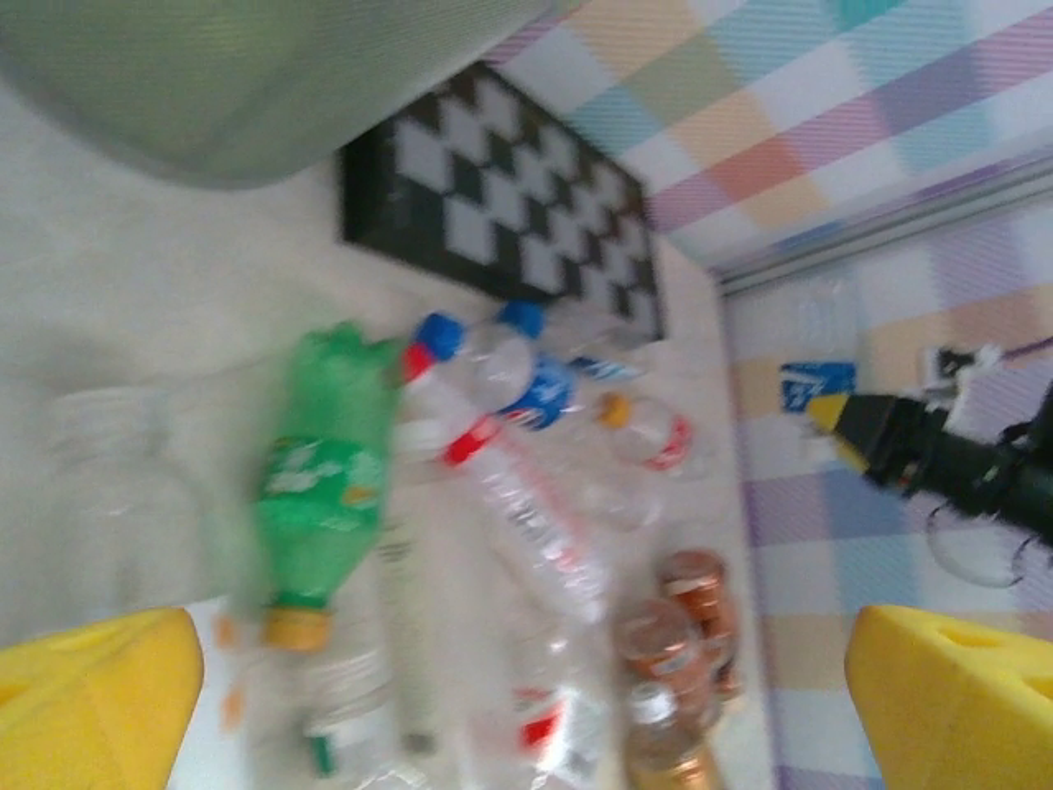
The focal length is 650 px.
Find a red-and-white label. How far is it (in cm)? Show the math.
Location: (675, 453)
Opposite edges: (658, 470), (689, 424)
Apparent size = √((689 − 658)² + (470 − 424)²) = 55 px
Physical size ≈ 5.1 cm
Distance from the camera = focal length × physical size ÷ apparent size = 650 × 5.1 ÷ 55 = 60.3 cm
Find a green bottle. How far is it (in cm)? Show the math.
Location: (320, 506)
Opposite edges: (296, 648), (349, 325)
Apparent size = √((349 − 296)² + (648 − 325)²) = 327 px
Physical size ≈ 15.6 cm
Distance from the camera = focal length × physical size ÷ apparent size = 650 × 15.6 ÷ 327 = 31.0 cm
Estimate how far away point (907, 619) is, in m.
0.08
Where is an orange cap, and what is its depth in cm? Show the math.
Location: (298, 629)
Opposite edges: (267, 624), (329, 633)
Apparent size = √((329 − 267)² + (633 − 624)²) = 63 px
Physical size ≈ 2.8 cm
Distance from the camera = focal length × physical size ÷ apparent size = 650 × 2.8 ÷ 63 = 28.9 cm
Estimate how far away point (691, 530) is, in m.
0.69
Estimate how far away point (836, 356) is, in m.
0.85
